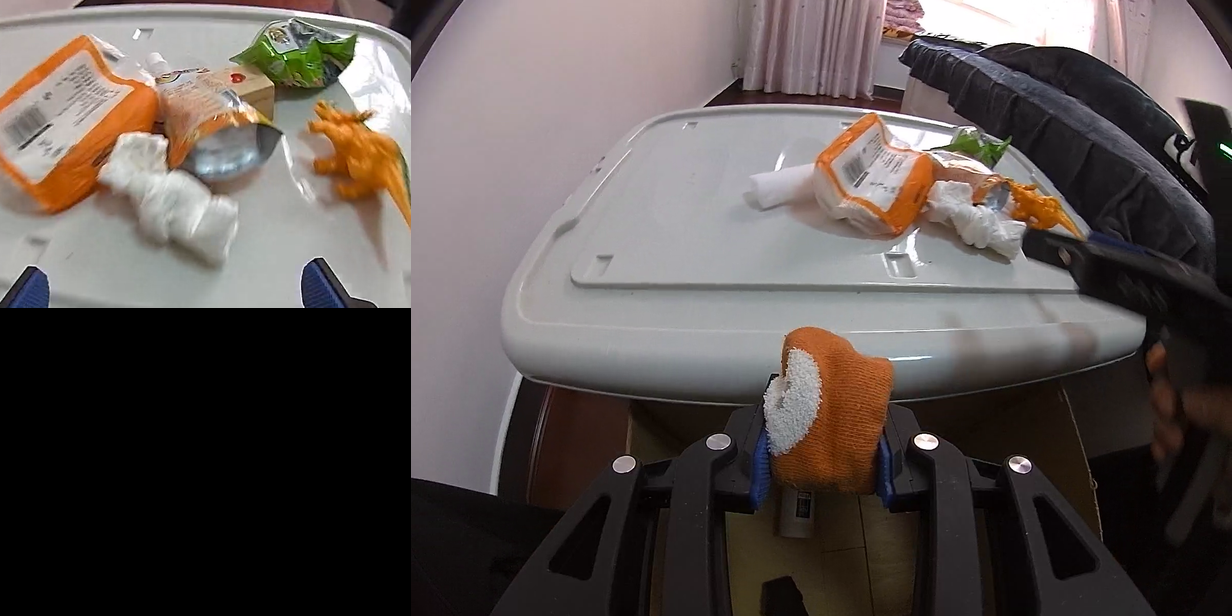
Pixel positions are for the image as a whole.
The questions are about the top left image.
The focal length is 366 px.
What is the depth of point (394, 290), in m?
0.165
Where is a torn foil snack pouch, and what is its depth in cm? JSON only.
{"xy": [220, 136], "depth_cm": 19.6}
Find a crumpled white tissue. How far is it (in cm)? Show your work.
Pixel: (173, 201)
Edge pixels: (112, 149), (228, 253)
Apparent span = √((228 - 112)² + (253 - 149)²) = 156 px
Physical span ≈ 8.6 cm
Distance = focal length · physical span / apparent span = 366 · 8.6 / 156 = 20.2 cm
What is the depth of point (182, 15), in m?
0.416
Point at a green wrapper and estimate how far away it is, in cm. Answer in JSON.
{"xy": [297, 53], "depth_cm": 26.4}
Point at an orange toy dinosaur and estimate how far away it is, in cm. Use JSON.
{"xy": [362, 154], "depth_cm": 19.4}
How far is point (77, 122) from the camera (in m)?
0.227
